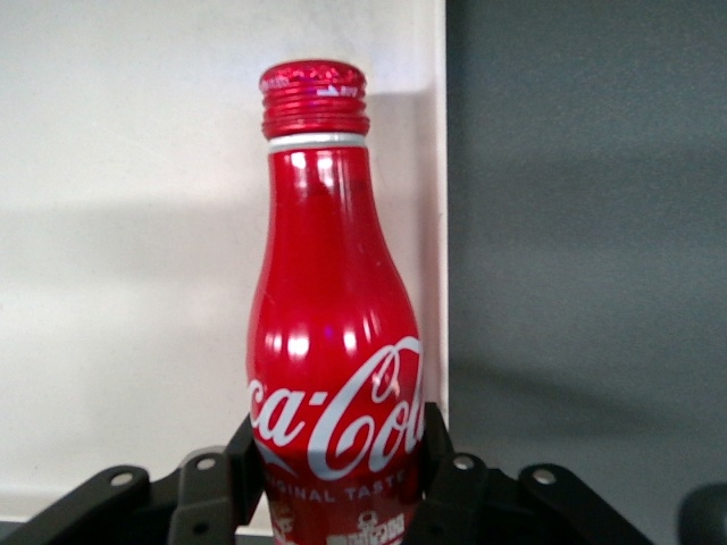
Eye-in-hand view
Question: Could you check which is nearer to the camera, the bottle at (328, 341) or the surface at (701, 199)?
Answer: The bottle at (328, 341).

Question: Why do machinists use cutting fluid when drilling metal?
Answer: It cools and lubricates the drill bit, which helps it last longer and cut more cleanly.

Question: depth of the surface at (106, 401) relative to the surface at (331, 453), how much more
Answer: 84 mm.

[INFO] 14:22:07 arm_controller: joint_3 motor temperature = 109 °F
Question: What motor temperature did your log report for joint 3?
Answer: 109 °F

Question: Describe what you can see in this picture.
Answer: A red Coca-Cola bottle with a red cap is between the black fingers of a gripper, in front of a whitish surface with a dark grey area to the right.

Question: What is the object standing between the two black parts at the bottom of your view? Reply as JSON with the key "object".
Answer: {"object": "Coca-Cola bottle"}

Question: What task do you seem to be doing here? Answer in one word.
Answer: Grasping

